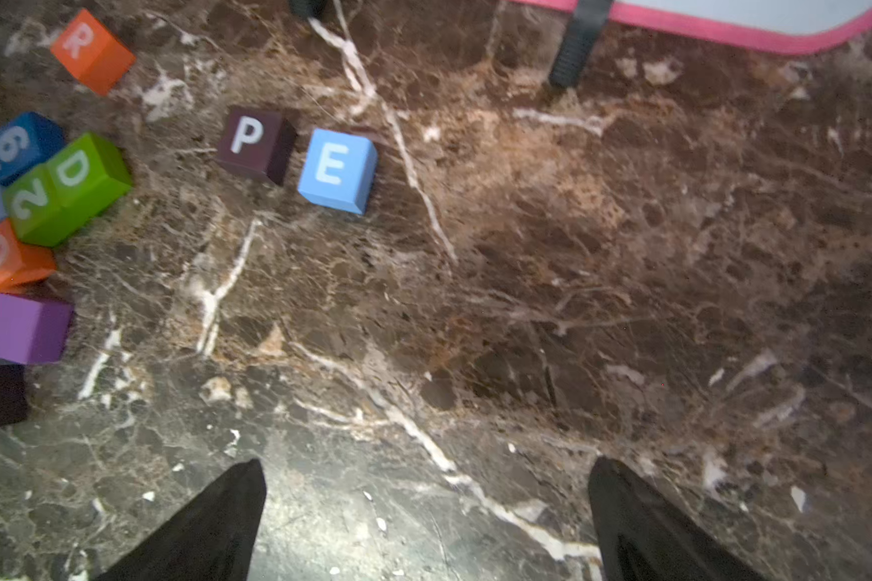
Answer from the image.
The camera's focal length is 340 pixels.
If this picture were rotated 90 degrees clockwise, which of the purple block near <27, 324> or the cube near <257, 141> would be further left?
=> the purple block
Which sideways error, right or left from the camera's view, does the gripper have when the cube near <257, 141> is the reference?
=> right
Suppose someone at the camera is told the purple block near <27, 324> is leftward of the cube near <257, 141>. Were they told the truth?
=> yes
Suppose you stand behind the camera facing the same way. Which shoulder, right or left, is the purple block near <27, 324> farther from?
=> right
